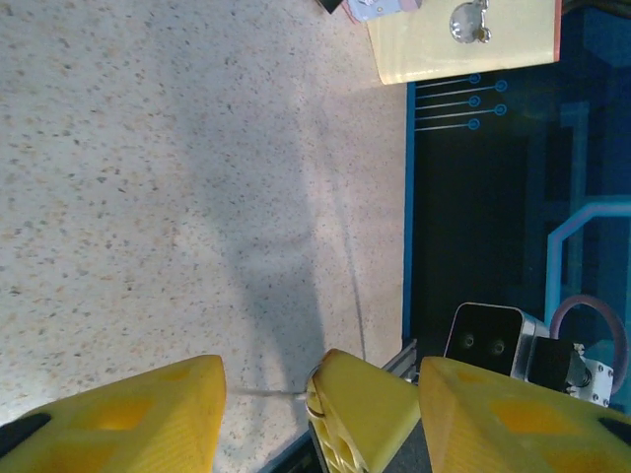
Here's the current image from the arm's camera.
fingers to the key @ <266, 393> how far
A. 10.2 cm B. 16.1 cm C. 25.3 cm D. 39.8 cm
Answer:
C
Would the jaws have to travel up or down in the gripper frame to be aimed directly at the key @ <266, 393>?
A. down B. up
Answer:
A
